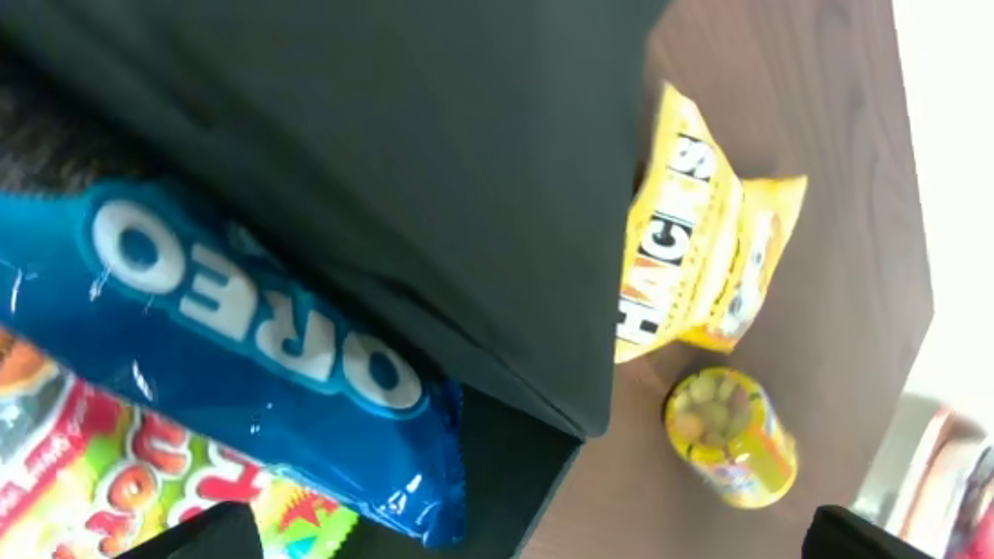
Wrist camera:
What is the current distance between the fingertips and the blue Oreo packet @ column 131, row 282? 83 mm
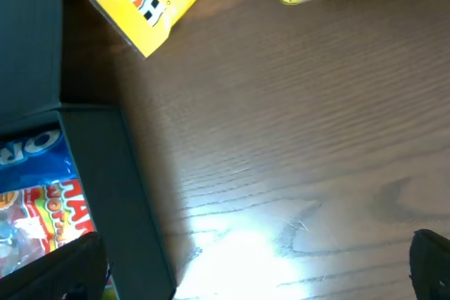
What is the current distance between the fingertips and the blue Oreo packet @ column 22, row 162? 235 mm
